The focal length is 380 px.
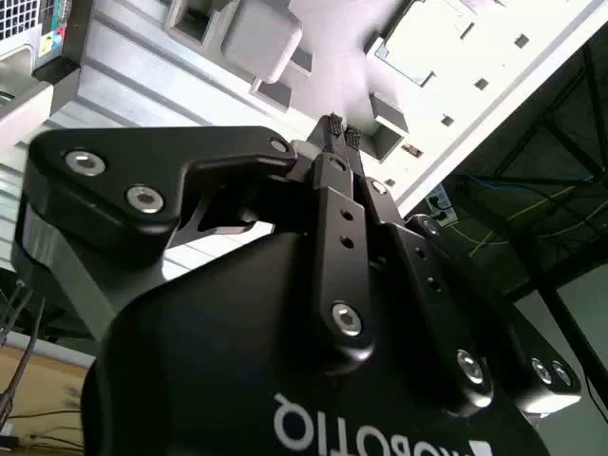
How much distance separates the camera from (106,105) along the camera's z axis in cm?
33.7

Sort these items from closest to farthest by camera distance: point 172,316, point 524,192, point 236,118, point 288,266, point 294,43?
point 172,316
point 288,266
point 294,43
point 236,118
point 524,192

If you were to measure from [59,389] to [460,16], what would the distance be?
45.69 inches

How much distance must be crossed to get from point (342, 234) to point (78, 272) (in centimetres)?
5.8

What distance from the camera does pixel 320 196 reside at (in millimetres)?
105

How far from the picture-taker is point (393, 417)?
0.228 feet

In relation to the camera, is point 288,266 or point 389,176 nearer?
point 288,266

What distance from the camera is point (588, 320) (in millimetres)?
1173

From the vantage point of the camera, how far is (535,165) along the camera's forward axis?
1.259 meters

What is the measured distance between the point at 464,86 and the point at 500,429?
30.5 cm

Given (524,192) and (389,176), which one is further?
(524,192)

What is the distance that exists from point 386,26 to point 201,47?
0.145m

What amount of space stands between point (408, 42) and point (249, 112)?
145 millimetres

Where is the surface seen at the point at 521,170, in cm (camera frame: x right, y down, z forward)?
(74.5, -19.1, 127.0)

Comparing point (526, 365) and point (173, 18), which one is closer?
point (526, 365)

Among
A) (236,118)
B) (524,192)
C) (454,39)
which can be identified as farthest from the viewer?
(524,192)

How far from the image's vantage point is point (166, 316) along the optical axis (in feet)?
0.205

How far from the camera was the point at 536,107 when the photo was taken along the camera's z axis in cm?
113.5

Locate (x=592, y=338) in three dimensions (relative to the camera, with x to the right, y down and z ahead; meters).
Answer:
(0.907, 0.350, 1.162)

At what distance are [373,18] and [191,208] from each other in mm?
249

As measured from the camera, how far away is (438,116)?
0.338m

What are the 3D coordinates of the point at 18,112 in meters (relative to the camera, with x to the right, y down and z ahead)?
(-0.192, -0.077, 0.252)

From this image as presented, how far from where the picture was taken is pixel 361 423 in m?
0.066
